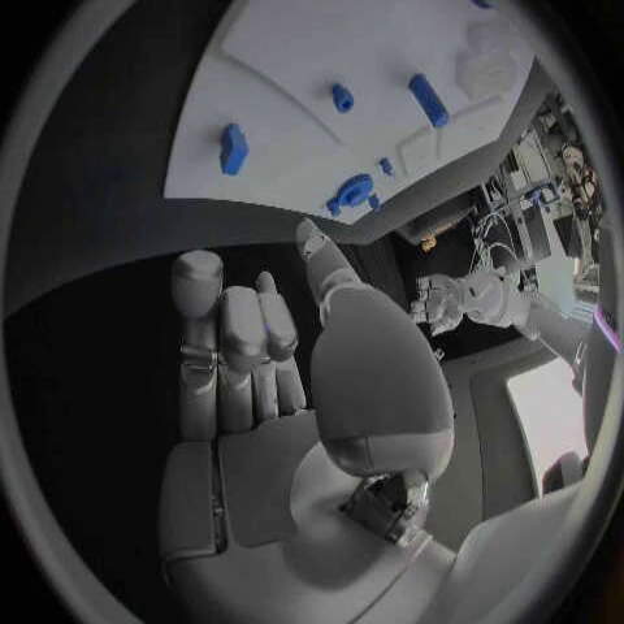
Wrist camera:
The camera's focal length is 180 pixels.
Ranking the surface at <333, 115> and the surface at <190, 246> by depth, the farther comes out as the surface at <190, 246>.
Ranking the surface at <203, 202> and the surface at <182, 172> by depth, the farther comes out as the surface at <203, 202>.
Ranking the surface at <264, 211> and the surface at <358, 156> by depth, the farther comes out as the surface at <264, 211>.
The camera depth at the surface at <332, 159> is 16.9 cm.
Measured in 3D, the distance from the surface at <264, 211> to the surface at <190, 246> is 11.3 cm.
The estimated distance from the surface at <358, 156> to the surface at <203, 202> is 18.3 cm.
